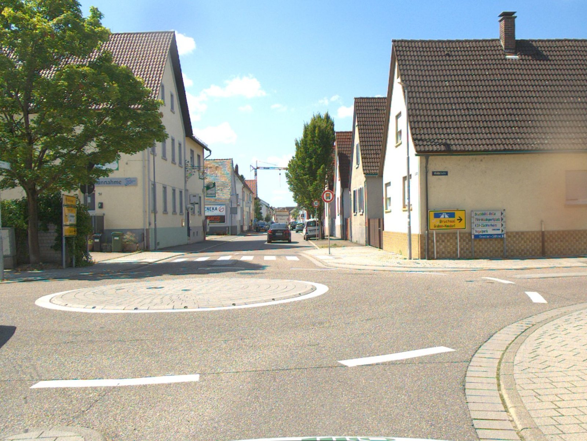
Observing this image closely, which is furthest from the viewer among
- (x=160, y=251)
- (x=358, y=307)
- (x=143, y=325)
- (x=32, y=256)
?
(x=160, y=251)

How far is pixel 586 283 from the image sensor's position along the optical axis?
13217 mm

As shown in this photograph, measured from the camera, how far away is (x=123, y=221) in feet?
114

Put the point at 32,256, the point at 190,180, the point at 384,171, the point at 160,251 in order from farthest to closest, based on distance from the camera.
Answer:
the point at 190,180
the point at 160,251
the point at 384,171
the point at 32,256

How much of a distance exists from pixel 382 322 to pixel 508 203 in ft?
49.4

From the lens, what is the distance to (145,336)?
810 cm

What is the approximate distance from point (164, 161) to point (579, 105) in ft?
83.3

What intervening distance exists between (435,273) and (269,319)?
855 cm

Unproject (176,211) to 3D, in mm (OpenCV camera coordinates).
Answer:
(-8279, -590, 42366)

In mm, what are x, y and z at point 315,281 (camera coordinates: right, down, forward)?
(547, 1411, 14437)

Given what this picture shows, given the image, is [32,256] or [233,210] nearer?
[32,256]

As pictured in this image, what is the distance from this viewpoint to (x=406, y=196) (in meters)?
25.0

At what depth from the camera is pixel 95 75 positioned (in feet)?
69.9

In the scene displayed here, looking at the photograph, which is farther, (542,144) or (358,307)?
(542,144)

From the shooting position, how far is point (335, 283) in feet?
44.9

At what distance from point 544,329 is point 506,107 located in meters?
17.3

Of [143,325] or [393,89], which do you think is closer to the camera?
[143,325]

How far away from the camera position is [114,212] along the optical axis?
34.9m

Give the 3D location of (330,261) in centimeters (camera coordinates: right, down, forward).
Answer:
(146, 153, 2337)

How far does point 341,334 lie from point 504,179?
16.2 m

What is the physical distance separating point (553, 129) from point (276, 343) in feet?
62.5

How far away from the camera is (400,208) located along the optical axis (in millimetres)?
25673

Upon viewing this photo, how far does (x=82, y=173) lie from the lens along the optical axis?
21129mm
